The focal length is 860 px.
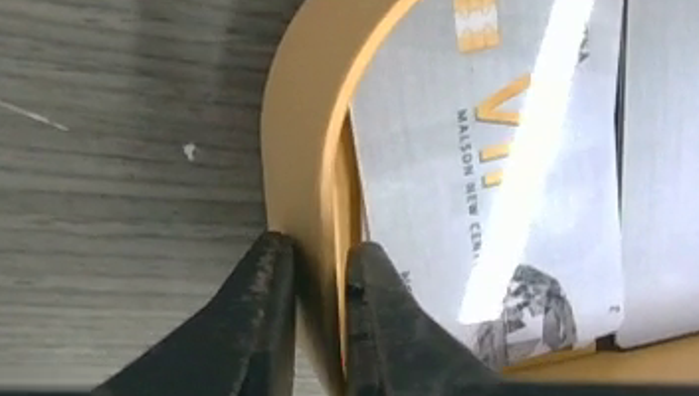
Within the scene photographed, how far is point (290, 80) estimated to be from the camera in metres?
0.14

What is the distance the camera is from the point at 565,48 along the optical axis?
162mm

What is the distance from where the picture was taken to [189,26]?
0.501 feet

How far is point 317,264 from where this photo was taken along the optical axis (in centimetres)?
13.2

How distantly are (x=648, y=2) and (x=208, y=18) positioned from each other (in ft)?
0.28

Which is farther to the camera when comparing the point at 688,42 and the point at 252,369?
the point at 688,42

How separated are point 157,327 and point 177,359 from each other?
8.4 cm

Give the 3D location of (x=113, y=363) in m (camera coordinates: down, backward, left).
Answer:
(0.032, -0.169, 0.046)

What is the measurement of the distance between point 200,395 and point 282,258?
0.162 feet

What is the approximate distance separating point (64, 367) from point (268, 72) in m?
0.07

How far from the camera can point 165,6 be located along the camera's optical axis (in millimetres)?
150

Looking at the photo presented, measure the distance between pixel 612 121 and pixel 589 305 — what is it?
4.0cm

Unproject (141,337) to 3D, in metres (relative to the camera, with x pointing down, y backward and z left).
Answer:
(0.027, -0.169, 0.041)

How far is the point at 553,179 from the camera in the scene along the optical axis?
171 millimetres

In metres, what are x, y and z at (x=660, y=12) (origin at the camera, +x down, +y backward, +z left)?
(-0.036, -0.166, -0.061)

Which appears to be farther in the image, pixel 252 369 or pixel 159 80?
pixel 159 80

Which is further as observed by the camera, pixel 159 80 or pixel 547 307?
pixel 547 307

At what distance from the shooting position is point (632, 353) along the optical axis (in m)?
0.19

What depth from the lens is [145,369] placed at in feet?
0.28

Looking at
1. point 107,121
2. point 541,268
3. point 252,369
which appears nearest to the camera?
point 252,369

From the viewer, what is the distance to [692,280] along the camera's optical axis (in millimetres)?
192

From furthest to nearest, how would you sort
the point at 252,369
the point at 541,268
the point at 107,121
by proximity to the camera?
the point at 541,268
the point at 107,121
the point at 252,369

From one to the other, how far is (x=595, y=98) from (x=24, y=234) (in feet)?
0.36
